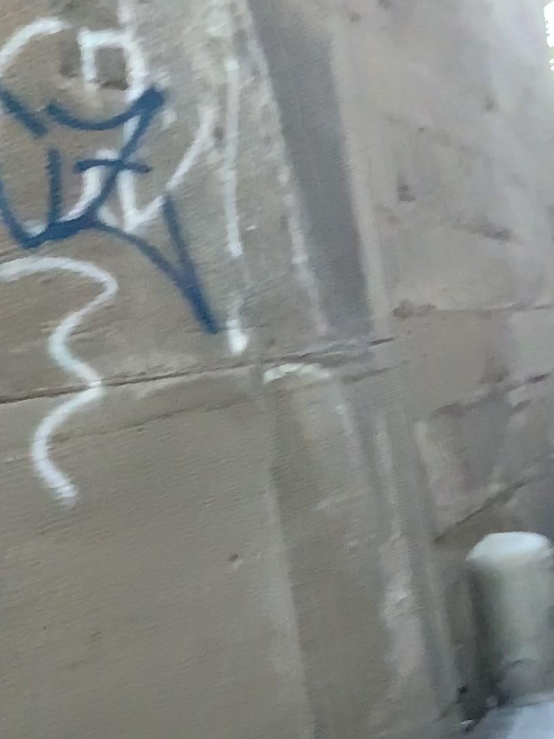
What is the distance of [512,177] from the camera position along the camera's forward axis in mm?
4176

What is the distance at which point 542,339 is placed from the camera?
4147mm

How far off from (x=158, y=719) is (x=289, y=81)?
1.41 metres

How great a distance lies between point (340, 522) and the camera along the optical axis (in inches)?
90.6

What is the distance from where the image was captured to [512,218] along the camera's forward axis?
159 inches

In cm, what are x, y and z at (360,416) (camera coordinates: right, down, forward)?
(19, 11, 252)

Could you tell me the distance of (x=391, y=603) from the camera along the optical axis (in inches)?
100

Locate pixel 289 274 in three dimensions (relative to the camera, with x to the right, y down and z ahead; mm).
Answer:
(27, -201, 2281)

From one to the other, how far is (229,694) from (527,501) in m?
2.10

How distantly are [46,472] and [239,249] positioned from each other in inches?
28.6

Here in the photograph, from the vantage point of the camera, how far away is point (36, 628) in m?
1.50

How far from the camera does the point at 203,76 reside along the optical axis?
82.2 inches

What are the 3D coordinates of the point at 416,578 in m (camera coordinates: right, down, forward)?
(0.34, 0.50, 2.61)

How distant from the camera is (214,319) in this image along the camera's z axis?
1990mm

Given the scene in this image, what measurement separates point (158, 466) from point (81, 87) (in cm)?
64

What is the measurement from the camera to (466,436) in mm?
3512
